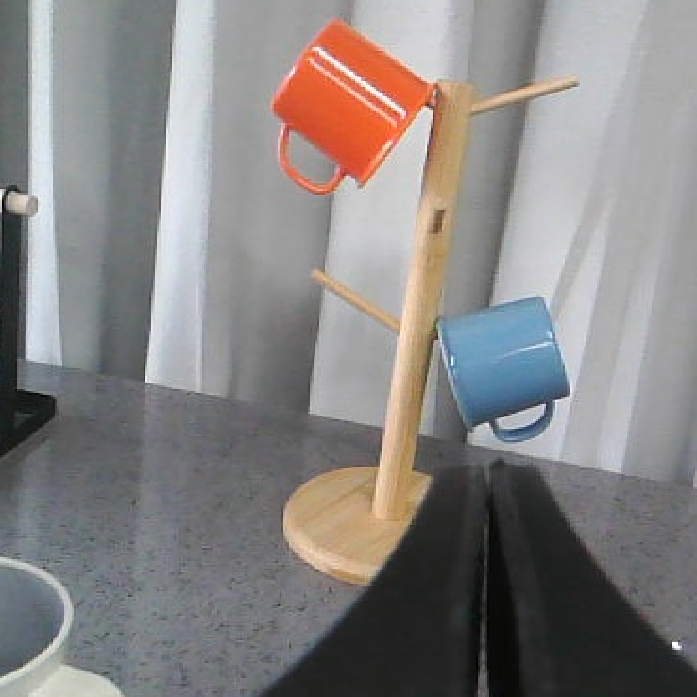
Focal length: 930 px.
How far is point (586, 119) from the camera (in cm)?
65.5
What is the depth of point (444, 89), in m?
0.520
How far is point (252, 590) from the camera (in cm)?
52.9
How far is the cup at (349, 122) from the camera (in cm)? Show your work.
Physical size ≈ 6.6 cm
Edge pixels: (287, 76), (387, 150)
Apparent size = √((387 − 287)² + (150 − 76)²) = 124 px
Depth = focal length × physical size / apparent size = 930 × 6.6 / 124 = 49.5 cm
